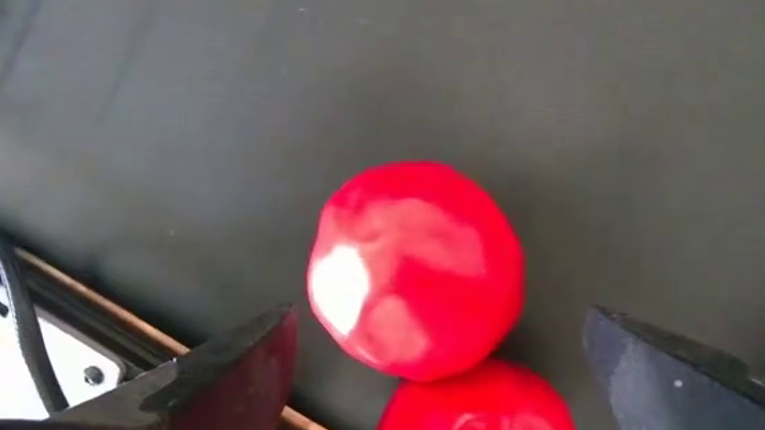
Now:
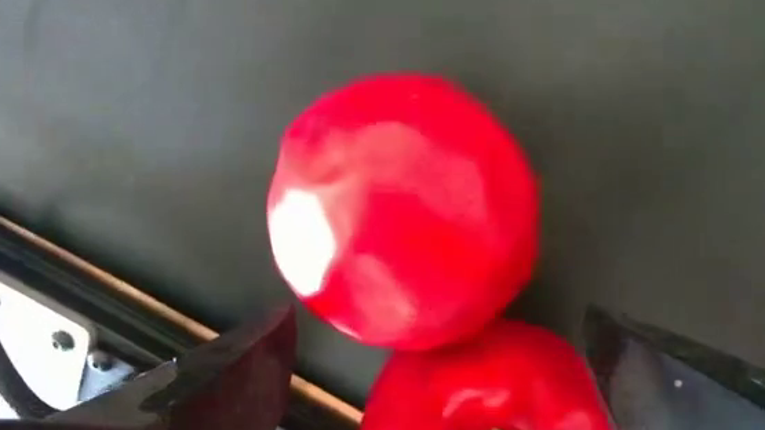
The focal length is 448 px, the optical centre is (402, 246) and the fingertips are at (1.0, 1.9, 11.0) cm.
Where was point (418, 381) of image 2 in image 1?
[425, 405]
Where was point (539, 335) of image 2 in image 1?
[523, 371]
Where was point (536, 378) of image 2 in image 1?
[521, 404]
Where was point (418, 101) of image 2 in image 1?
[439, 183]
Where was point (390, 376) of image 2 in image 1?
[400, 402]
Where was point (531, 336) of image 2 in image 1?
[516, 372]
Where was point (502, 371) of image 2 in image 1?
[494, 398]
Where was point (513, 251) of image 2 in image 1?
[504, 301]
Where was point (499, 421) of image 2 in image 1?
out of view
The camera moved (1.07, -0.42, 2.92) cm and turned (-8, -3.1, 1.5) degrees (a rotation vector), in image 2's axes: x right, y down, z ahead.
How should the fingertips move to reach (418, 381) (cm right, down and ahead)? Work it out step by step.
Same point in image 1: (425, 405)
Lens distortion: small
Without the rotation = (425, 405) rotated by (8, 3.1, -1.5) degrees = (451, 337)
Shift in y = 337 - 381 = -44 px
Pixels from centre = 337 - 246 = 91 px
Depth = (focal length * move down - pixels from centre * move ahead) / shift = (448 * (-0.42) - 91 * 2.92) / (-44) = (-188.16 - 265.72) / (-44) = -453.88 / (-44) = 10.3 cm
Right of the camera = (x - centre x) * depth / focal length = (418 - 402) * 10.3 / 448 = 0.4 cm
Down from the camera = (y - centre y) * depth / focal length = (381 - 246) * 10.3 / 448 = 3.1 cm
From the fingertips = (right, down, depth) - fingertips = (0.4, 3.1, 10.3) - (1.0, 1.9, 11.0) = (-0.6, 1.2, -0.7) cm
Between the fingers? yes
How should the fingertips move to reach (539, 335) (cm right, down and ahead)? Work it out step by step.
Same point in image 1: (523, 371)
Lens distortion: small
Without the rotation = (523, 371) rotated by (8, 3.1, -1.5) degrees = (548, 304)
Shift in y = 304 - 335 = -31 px
Pixels from centre = 304 - 246 = 58 px
Depth = (focal length * move down - pixels from centre * move ahead) / shift = (448 * (-0.42) - 58 * 2.92) / (-31) = (-188.16 - 169.36) / (-31) = -357.52 / (-31) = 11.5 cm
Right of the camera = (x - centre x) * depth / focal length = (539 - 402) * 11.5 / 448 = 3.5 cm
Down from the camera = (y - centre y) * depth / focal length = (335 - 246) * 11.5 / 448 = 2.3 cm
From the fingertips = (right, down, depth) - fingertips = (3.5, 2.3, 11.5) - (1.0, 1.9, 11.0) = (2.5, 0.4, 0.5) cm
Between the fingers? maybe
